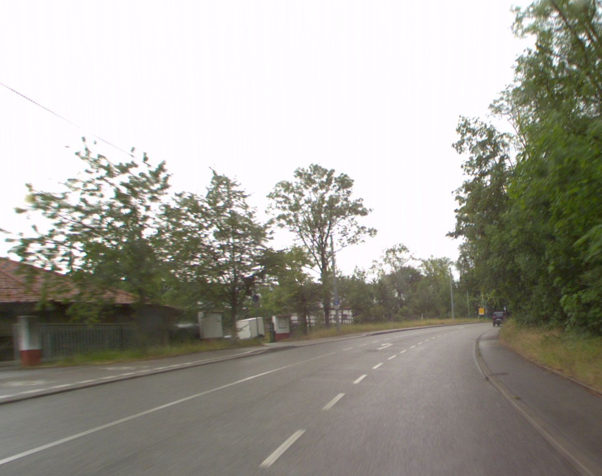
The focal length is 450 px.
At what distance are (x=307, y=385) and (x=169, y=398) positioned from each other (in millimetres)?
2828

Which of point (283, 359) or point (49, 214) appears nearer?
point (283, 359)

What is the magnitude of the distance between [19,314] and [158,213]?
8.30 meters

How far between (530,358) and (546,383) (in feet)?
13.6

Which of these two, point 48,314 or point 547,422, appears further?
point 48,314

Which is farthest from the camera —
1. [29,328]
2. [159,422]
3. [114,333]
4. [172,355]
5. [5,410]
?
[114,333]

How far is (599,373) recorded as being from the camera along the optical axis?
6995 millimetres

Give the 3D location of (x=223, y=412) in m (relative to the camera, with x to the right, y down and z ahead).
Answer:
(-1.22, 2.78, 7.32)

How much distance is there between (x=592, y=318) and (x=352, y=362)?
751 cm

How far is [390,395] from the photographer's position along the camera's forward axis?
8136 mm

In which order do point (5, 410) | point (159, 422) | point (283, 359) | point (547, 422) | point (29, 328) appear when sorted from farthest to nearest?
1. point (29, 328)
2. point (283, 359)
3. point (5, 410)
4. point (159, 422)
5. point (547, 422)

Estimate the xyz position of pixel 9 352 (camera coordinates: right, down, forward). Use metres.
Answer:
(-12.04, 5.00, 21.57)

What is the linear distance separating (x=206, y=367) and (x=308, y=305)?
72.7 feet

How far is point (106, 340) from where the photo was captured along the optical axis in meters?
21.4

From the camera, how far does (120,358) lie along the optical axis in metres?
17.5

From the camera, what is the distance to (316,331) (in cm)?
4163

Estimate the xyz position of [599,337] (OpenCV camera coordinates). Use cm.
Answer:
(740, 233, 976)

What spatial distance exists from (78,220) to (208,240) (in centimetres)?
813

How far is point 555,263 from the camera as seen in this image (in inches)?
462

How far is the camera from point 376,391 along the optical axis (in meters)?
8.73

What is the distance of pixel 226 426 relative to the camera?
6296 mm

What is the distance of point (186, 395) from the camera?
9149 millimetres

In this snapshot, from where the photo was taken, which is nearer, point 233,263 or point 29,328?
point 29,328
